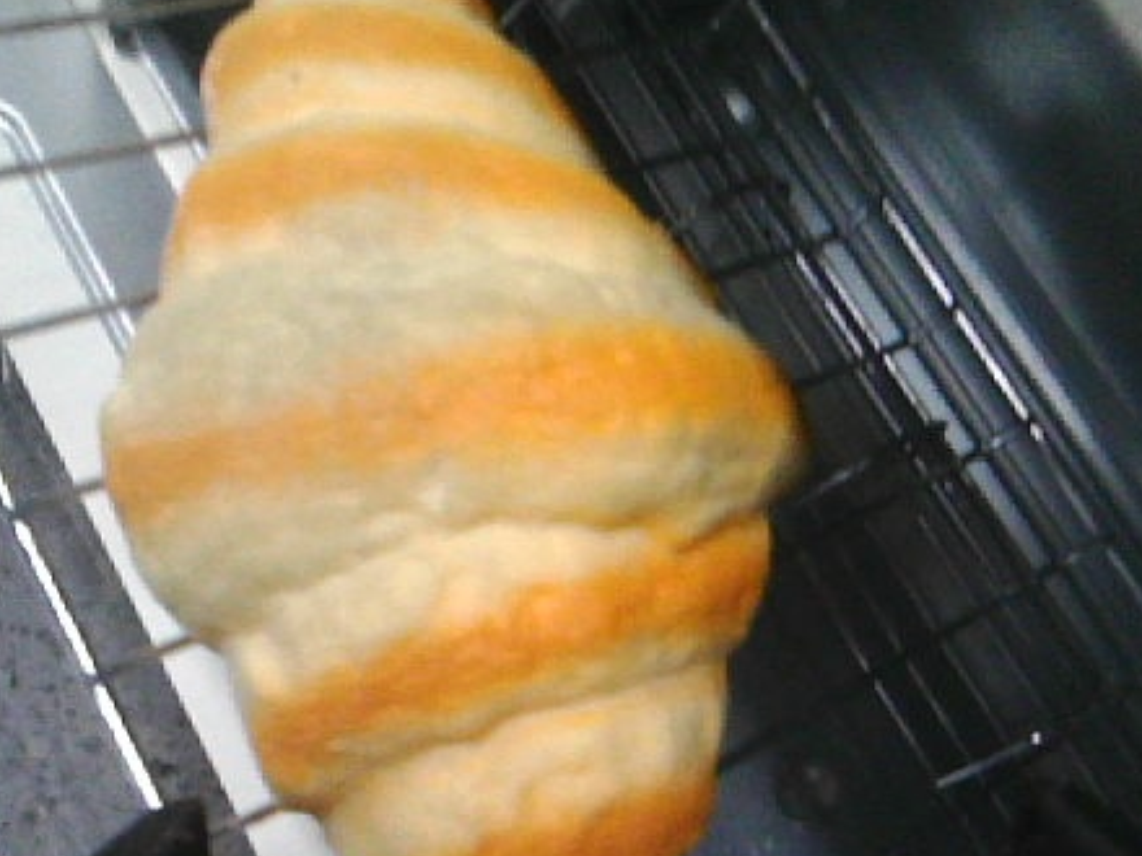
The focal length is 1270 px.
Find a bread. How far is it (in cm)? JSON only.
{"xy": [450, 514], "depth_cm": 12.5}
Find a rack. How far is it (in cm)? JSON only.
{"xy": [927, 540], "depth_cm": 27.2}
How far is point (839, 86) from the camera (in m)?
0.289
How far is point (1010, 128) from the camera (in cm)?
27.2
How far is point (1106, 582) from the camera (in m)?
0.281
